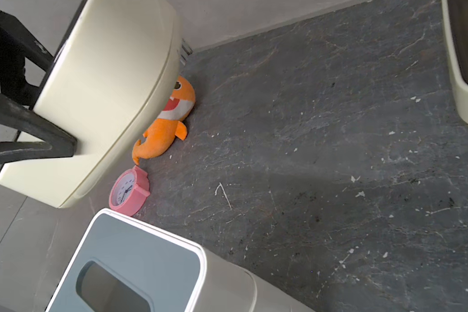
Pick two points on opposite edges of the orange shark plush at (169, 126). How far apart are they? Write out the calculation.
True span ~ 18.8 cm
Edges: (149, 158), (193, 89)
Span in pixels = sqrt((193 - 149)**2 + (158 - 89)**2) = 82 px
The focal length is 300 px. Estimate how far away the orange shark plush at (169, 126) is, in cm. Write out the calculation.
Depth = focal length * true span / span in pixels = 300 * 18.8 / 82 = 68.8 cm
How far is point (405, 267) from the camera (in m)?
0.33
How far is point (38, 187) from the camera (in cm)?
24.3
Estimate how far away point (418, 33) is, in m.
0.45
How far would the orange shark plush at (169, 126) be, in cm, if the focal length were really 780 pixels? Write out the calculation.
Depth = focal length * true span / span in pixels = 780 * 18.8 / 82 = 178.8 cm
